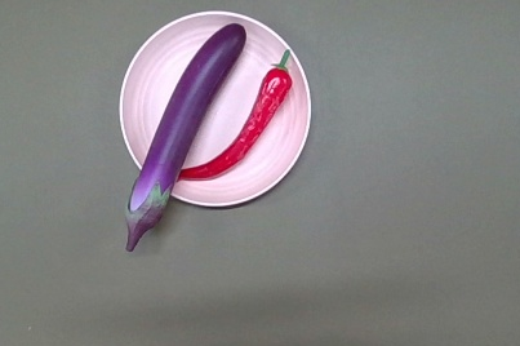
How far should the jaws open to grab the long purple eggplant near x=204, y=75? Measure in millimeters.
37 millimeters
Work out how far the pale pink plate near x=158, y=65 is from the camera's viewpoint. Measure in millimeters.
525 millimeters
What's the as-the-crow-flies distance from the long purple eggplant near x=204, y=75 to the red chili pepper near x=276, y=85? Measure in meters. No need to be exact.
0.07 meters
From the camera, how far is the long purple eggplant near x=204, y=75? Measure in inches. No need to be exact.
19 inches
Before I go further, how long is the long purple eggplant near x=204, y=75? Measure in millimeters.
236 millimeters
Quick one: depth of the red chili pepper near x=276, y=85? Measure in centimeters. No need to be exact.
50 centimeters
